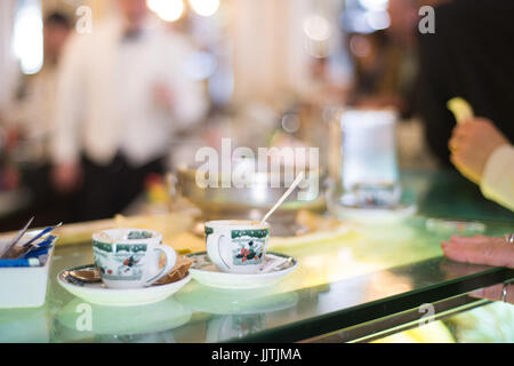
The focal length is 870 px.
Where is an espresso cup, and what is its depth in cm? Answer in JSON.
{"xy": [130, 257], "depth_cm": 84.9}
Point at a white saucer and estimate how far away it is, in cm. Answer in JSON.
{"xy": [119, 294], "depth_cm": 83.8}
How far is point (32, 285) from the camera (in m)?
0.848
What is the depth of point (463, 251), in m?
1.032
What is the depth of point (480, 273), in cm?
99.0
